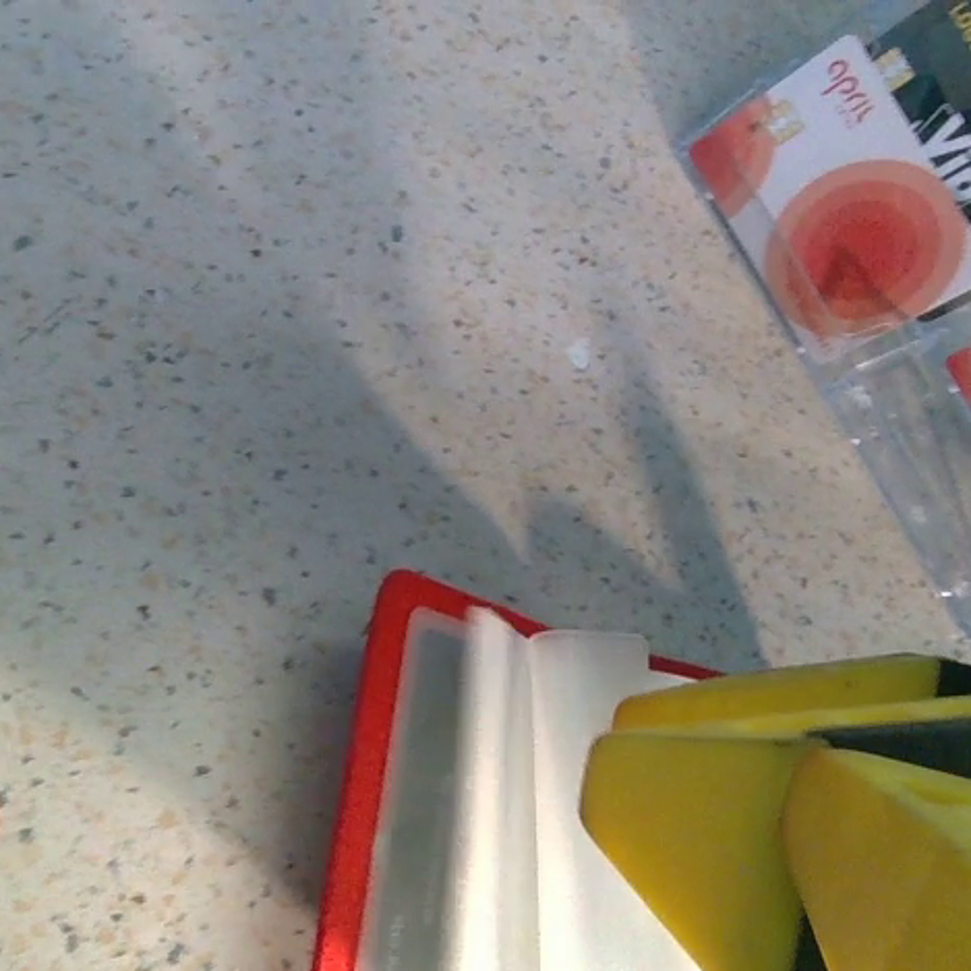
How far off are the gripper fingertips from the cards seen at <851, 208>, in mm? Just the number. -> 252
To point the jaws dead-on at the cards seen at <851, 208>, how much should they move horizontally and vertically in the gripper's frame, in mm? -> right by 146, then up by 39
